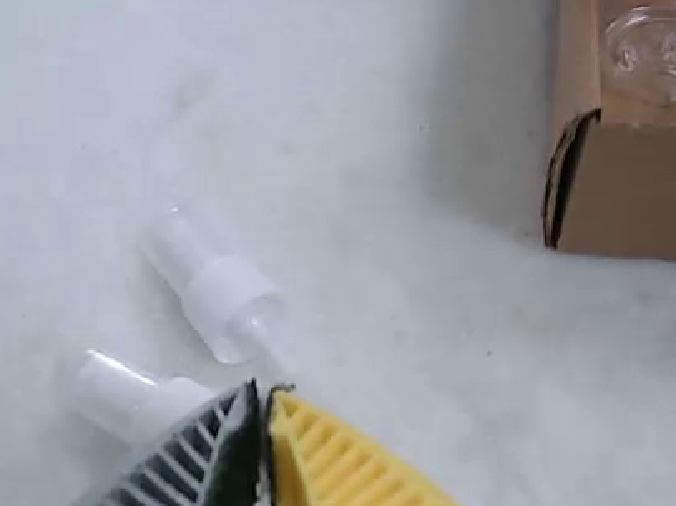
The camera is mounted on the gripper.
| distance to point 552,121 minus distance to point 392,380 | 0.03 meters. |
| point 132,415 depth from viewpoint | 0.18 meters. |
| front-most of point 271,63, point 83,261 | Point 83,261. |
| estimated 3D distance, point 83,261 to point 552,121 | 0.14 meters. |
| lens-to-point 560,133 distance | 0.17 meters. |
